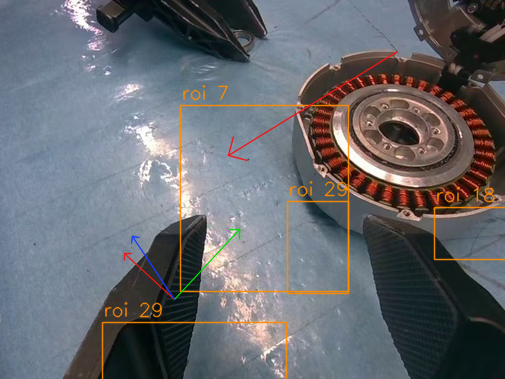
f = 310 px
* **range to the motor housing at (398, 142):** 14.5 centimeters.
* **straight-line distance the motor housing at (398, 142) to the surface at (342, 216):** 4.8 centimeters.
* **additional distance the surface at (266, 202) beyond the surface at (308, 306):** 2.5 centimeters.
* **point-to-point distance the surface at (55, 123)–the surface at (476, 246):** 23.1 centimeters.
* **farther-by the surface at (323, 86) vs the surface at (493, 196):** 3.8 centimeters.
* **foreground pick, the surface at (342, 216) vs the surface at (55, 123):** The surface at (342, 216).
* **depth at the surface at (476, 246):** 14.3 centimeters.
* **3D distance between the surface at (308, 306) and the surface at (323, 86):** 10.6 centimeters.
